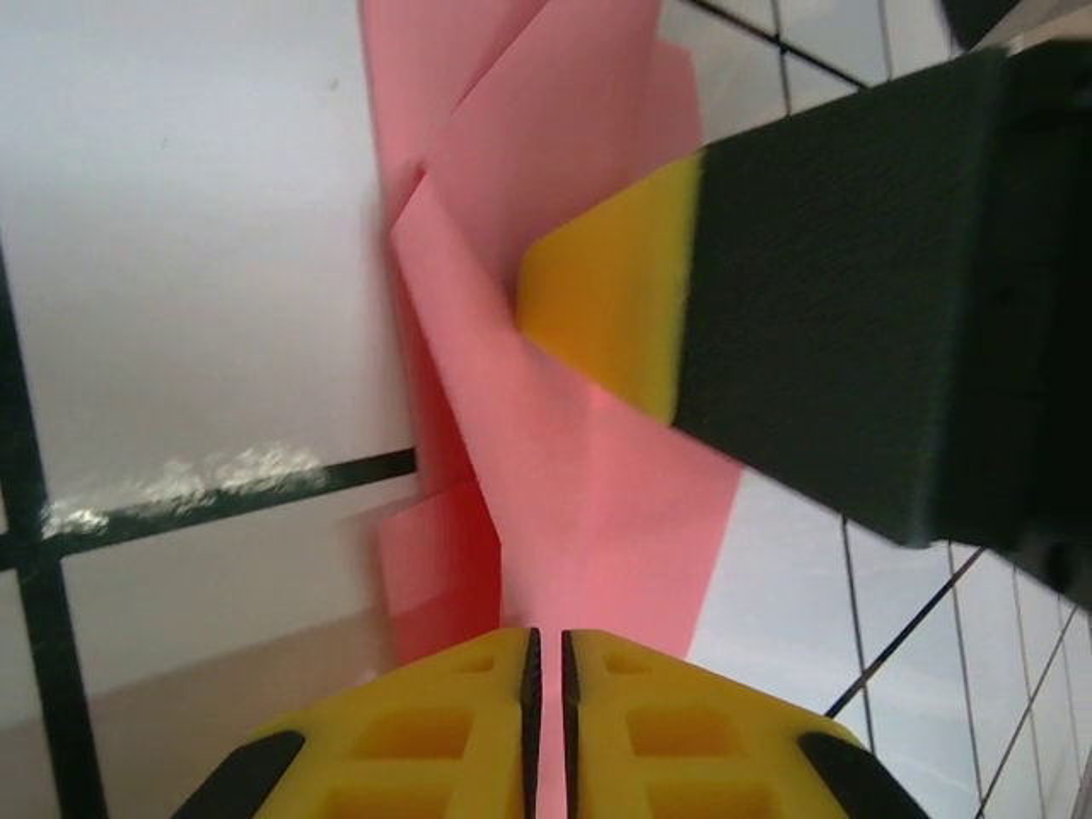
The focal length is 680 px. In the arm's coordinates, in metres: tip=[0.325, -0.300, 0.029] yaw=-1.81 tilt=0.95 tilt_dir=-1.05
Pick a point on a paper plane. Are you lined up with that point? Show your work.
Paper plane: at (580, 461)
Where the gripper would land if it went straight down: (459, 637)
Offset right in the image ~ 0.027 m
Offset up in the image ~ 0.029 m
Image right, in the arm's axes = (cos(yaw), sin(yaw)) = (cos(-1.81), sin(-1.81)) = (-0.237, -0.972)
Image up, in the arm's axes = (-sin(yaw), cos(yaw)) = (0.972, -0.237)
Move = offset right * image right + offset up * image up = 0.027 * (-0.237, -0.972) + 0.029 * (0.972, -0.237) = (0.022, -0.033) m
Target = tip + move = (0.325, -0.300) + (0.022, -0.033) = (0.347, -0.333) m
Length of the move = sqrt(0.022**2 + (-0.033)**2) = 0.040 m
Lined up (within 0.02 m)? 0.040 >= 0.02, so no
